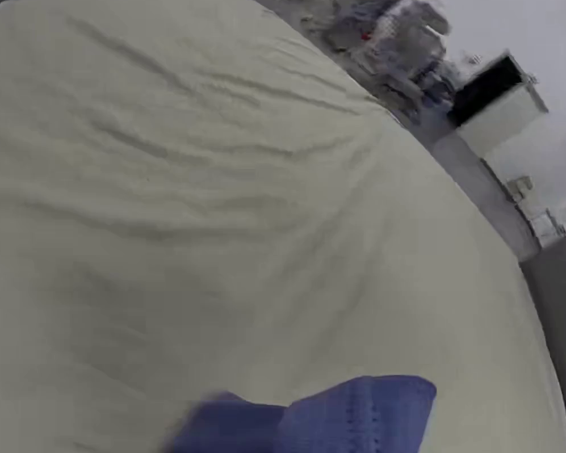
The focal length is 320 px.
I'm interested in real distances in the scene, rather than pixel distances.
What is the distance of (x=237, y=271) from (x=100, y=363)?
0.194 metres

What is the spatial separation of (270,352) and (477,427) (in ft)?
1.467

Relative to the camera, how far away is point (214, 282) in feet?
1.209

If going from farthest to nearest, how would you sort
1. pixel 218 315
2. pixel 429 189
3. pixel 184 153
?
1. pixel 429 189
2. pixel 184 153
3. pixel 218 315

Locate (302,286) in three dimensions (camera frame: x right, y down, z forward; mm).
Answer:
(26, 82, 437)

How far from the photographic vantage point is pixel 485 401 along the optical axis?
50.3 centimetres

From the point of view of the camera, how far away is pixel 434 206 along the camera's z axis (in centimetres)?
97.7

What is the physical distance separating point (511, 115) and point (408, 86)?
4824mm

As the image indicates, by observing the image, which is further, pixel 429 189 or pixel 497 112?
pixel 497 112

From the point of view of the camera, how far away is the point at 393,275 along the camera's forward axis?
22.95 inches

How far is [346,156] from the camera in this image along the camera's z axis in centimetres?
77.6

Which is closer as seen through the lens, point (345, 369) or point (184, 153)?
point (345, 369)

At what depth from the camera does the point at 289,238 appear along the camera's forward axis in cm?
48.3

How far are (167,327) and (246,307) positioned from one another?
0.099 metres

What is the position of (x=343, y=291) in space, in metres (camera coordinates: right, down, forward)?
(0.090, 0.098, 0.475)

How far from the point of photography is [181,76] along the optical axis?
1.932 feet

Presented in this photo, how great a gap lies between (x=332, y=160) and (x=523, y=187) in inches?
306.18

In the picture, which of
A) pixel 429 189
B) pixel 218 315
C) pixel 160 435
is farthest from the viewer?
pixel 429 189

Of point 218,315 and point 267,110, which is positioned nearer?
point 218,315

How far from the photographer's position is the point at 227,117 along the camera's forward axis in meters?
0.588

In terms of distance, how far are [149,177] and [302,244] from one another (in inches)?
9.45

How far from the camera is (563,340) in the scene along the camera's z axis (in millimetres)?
885

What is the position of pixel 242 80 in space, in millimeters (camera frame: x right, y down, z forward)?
(-105, -336, 715)
